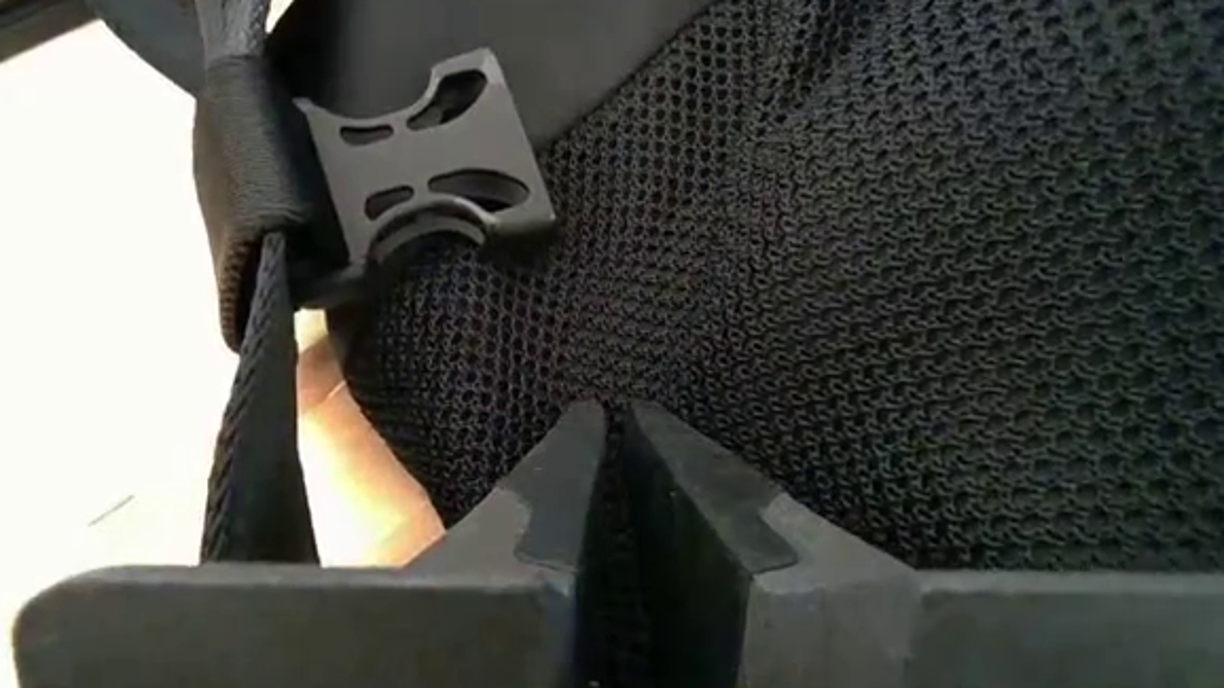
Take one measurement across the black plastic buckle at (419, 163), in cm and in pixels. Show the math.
True span ≈ 3.3 cm
Edge pixels: (330, 188), (526, 135)
Apparent span = √((526 − 330)² + (188 − 135)²) = 203 px
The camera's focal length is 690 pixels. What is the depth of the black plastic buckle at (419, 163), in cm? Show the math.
Distance from the camera = focal length × true span / apparent span = 690 × 3.3 / 203 = 11.2 cm
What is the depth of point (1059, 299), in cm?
9.6
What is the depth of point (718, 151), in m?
0.115
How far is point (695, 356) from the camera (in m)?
0.108
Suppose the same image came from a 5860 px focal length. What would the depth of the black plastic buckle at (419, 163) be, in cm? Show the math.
Distance from the camera = focal length × true span / apparent span = 5860 × 3.3 / 203 = 95.3 cm
